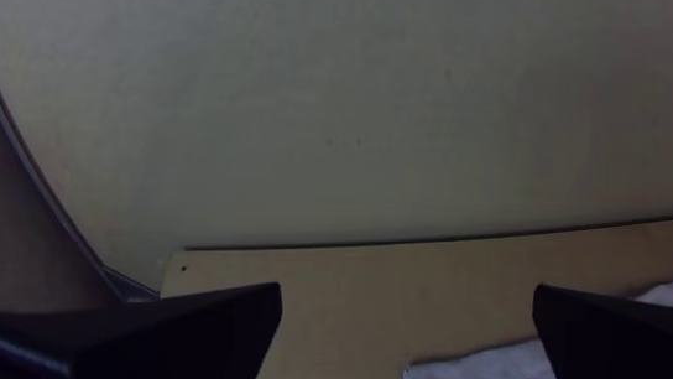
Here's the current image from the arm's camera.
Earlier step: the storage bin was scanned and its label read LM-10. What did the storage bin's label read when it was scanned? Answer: The storage bin's label read LM-10.
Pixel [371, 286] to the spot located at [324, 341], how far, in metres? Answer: 0.084m
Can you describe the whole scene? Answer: The view is dim, with a large plain pale surface filling the upper part and a tan board-like surface below it, separated by a dark line. Two dark gripper fingers reach in from the lower left and right. A whitish piece of material lies at the bottom right.
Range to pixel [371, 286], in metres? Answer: 0.470m
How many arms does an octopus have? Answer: An octopus has eight arms.
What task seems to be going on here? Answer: Possibly handling a piece of cloth
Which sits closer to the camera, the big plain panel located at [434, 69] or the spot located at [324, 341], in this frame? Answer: the big plain panel
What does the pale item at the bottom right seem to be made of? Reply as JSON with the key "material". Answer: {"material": "fabric"}
